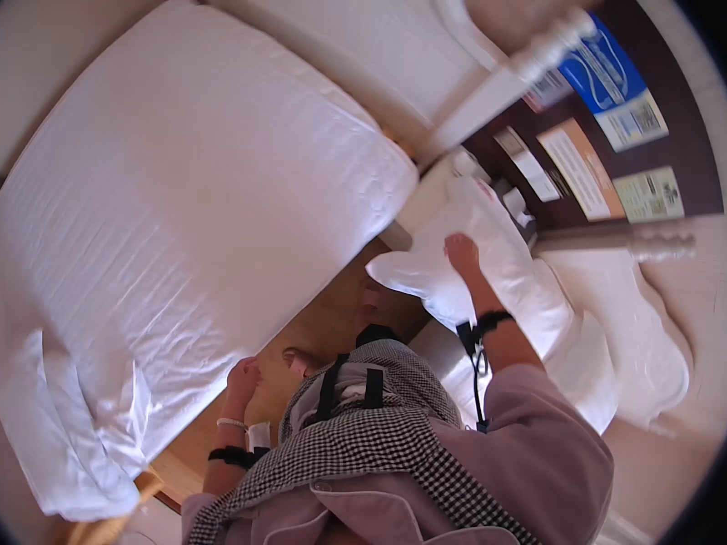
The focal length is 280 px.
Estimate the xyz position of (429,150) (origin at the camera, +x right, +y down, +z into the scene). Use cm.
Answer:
(24.6, -43.3, 90.9)

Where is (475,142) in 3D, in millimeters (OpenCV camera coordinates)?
(374, -418, 786)

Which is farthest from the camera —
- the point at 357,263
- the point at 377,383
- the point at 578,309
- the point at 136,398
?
the point at 357,263

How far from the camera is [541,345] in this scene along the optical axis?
75.8 cm

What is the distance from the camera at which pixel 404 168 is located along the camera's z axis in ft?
2.568

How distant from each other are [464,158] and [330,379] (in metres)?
0.792

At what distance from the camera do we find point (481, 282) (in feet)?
1.656

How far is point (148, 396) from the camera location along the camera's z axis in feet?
1.972

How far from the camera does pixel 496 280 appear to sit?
71.2 centimetres

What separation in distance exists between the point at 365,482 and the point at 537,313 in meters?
0.783

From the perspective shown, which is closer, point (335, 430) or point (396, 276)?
point (335, 430)

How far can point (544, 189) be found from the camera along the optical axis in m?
0.710

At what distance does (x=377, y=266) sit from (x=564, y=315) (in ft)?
2.400

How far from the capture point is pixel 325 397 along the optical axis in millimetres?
477

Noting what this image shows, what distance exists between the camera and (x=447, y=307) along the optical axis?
30.08 inches

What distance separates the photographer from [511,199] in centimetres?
81.8

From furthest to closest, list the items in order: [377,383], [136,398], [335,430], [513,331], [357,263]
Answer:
[357,263]
[136,398]
[377,383]
[513,331]
[335,430]

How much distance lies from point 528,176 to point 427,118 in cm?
38.2

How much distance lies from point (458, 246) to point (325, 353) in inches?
35.09

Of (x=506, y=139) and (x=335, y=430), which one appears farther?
(x=506, y=139)

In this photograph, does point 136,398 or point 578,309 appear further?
point 578,309

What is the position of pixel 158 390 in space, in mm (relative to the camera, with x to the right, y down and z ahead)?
(-606, 372, 617)

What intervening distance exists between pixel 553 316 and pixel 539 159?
1.683ft
